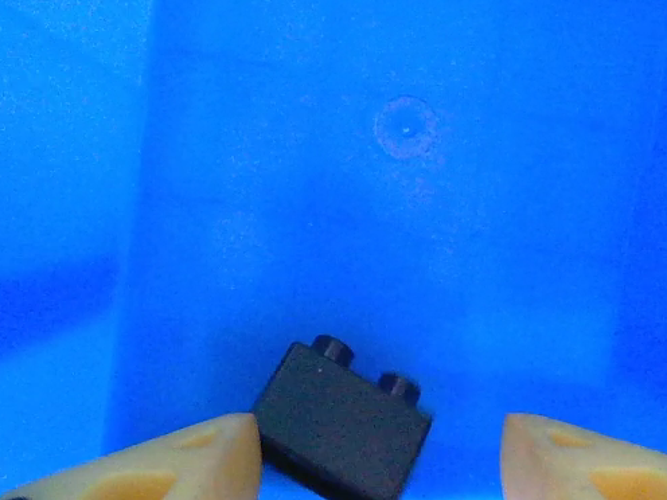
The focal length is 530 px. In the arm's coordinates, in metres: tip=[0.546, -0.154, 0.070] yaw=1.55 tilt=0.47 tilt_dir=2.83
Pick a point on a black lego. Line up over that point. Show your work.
Black lego: at (344, 424)
Spot straight below the gripper: (371, 420)
Error right in the picture: about -0.005 m
Error up in the picture: about 0.000 m
Picture right, in the arm's axes = (cos(yaw), sin(yaw)) = (cos(1.55), sin(1.55)) = (0.021, 1.000)
Picture up, in the arm's axes = (-sin(yaw), cos(yaw)) = (-1.000, 0.021)
Move = error right * picture right + error up * picture up = -0.005 * (0.021, 1.000) + 0.000 * (-1.000, 0.021) = (0.000, -0.005) m
Target = tip + move = (0.546, -0.154) + (0.000, -0.005) = (0.546, -0.159) m
Distance to move = sqrt(0.000^2 + (-0.005)^2) = 0.005 m
Lined up to begin with (within 0.02 m)? 0.005 < 0.02, so yes
